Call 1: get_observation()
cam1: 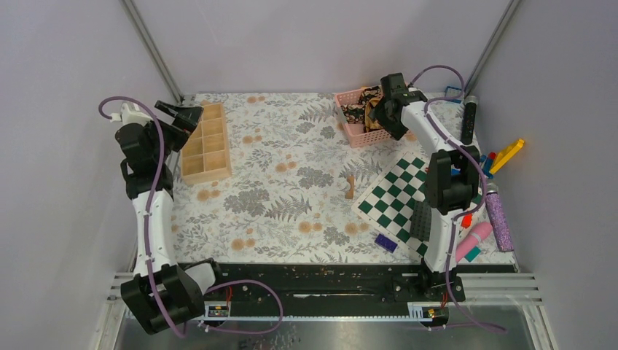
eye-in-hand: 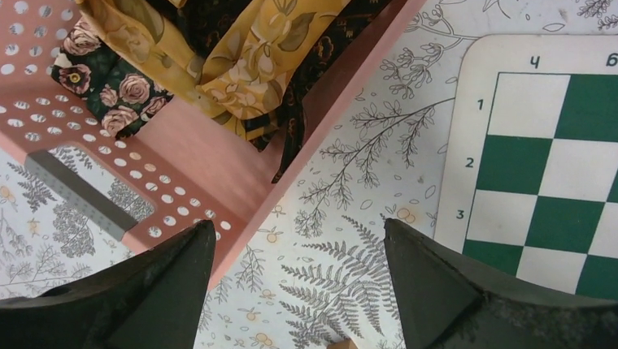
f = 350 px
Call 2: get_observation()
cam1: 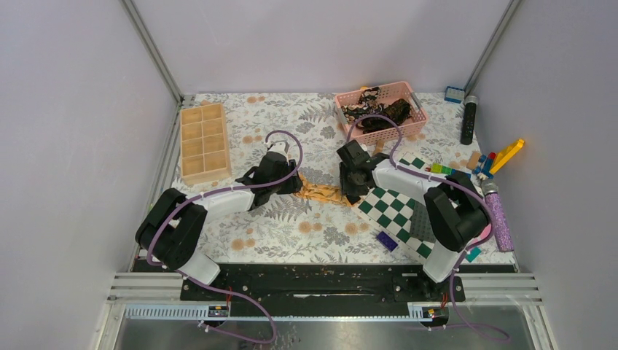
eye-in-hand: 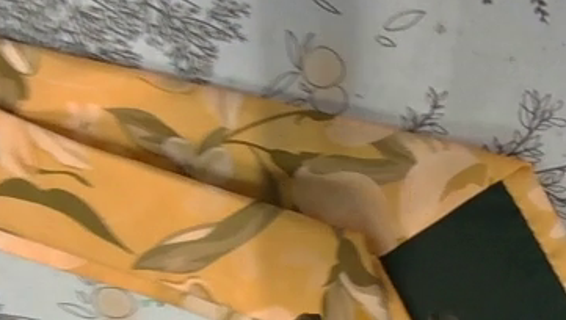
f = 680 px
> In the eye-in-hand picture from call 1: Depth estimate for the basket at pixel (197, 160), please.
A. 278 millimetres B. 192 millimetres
A
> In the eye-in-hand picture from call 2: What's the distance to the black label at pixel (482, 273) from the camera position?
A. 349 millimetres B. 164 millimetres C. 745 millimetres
B
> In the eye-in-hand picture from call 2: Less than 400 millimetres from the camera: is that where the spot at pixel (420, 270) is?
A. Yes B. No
A
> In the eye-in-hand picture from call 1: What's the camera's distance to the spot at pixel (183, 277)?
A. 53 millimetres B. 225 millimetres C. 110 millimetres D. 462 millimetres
C
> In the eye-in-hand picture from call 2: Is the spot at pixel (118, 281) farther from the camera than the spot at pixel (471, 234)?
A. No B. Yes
B
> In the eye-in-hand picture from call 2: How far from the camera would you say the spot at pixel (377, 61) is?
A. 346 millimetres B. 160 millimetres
B
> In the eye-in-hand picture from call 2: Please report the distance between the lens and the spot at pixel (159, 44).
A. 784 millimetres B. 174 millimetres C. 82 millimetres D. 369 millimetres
B
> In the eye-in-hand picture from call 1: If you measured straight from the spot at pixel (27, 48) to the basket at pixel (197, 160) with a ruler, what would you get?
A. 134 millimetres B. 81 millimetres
A
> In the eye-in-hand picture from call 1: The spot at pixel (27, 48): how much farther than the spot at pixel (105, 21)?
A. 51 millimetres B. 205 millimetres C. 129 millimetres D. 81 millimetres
A
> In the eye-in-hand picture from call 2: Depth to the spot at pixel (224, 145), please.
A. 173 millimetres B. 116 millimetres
A
